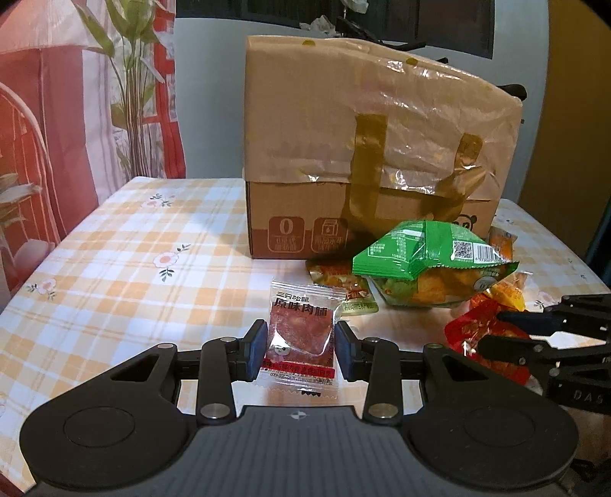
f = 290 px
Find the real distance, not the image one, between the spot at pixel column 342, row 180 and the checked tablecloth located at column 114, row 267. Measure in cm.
27.0

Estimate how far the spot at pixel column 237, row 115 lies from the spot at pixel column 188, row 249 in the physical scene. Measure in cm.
106.6

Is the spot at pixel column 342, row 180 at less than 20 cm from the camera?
No

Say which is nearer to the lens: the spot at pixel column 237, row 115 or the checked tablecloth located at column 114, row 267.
checked tablecloth located at column 114, row 267

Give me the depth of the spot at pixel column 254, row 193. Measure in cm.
26.4

